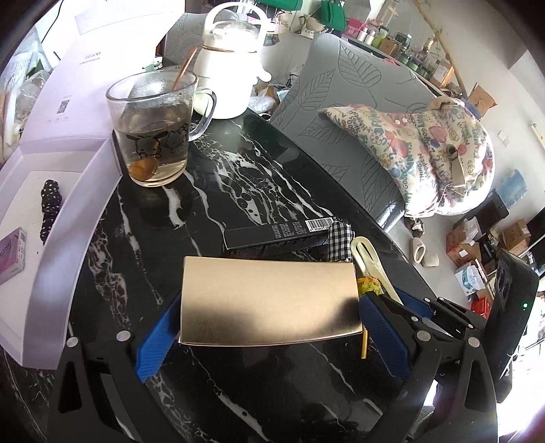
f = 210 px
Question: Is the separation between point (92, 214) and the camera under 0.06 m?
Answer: nope

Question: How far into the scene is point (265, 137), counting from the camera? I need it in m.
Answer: 0.299 m

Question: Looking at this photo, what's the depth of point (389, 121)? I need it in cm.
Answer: 29.5 cm

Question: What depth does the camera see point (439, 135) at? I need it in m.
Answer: 0.245 m

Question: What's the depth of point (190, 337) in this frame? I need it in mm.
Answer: 82 mm

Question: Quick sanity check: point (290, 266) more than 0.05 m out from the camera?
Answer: yep

